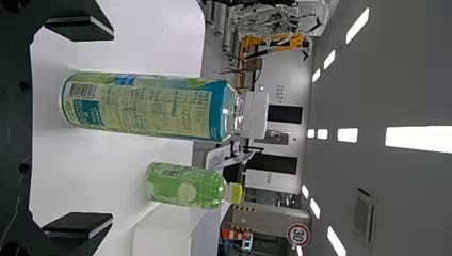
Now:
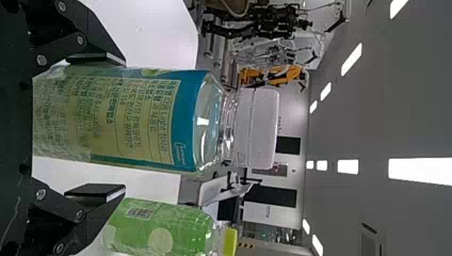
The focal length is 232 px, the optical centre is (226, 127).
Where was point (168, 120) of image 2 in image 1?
[207, 115]
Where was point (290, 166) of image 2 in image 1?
[291, 135]
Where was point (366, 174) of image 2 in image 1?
[364, 142]
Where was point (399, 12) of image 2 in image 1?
out of view
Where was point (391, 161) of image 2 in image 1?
[389, 130]
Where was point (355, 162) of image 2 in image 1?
[354, 131]
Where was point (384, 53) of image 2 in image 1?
[391, 19]
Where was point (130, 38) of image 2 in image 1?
[155, 37]
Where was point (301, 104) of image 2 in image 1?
[304, 72]
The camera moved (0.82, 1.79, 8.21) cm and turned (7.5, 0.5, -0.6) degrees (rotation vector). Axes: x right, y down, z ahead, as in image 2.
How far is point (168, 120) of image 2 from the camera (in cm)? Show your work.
In image 1: (207, 115)
Lens distortion: small
With the camera's turn undone = (207, 115) rotated by (-7.5, -0.5, 0.6) degrees = (205, 145)
Disparity in x = 205 - 168 = 37 px
Pixels from centre = 205 - 226 = -21 px
Depth = (focal length * move right - pixels from centre * move ahead) / disparity = (232 * 0.82 - (-21) * 8.21) / 37 = (190.24 - (-172.41)) / 37 = 362.65 / 37 = 9.8 cm
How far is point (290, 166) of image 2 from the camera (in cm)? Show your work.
In image 1: (291, 135)
Lens distortion: small
With the camera's turn undone = (291, 135) rotated by (-7.5, -0.5, 0.6) degrees = (289, 166)
Disparity in x = 289 - 290 = -1 px, too small to triangulate
Depth ~ 824.0 cm
